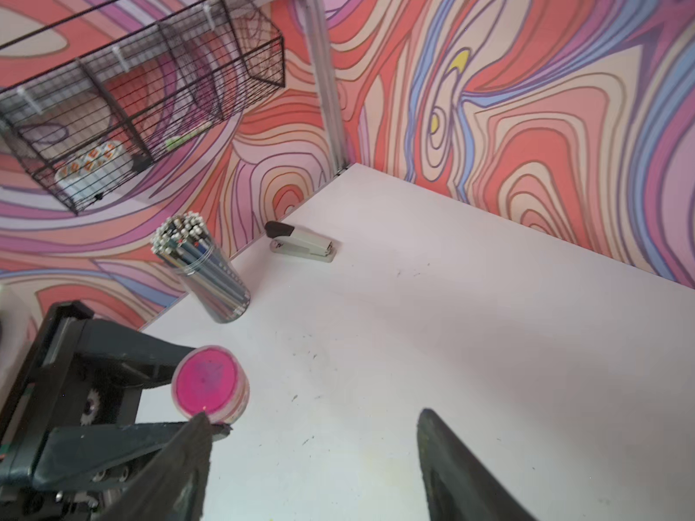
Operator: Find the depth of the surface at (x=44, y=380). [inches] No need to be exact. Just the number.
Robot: 5
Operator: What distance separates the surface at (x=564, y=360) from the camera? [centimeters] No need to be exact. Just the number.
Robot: 40
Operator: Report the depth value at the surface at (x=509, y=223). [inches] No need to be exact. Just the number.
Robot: 22
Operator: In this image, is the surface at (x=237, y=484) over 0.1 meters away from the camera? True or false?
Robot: true
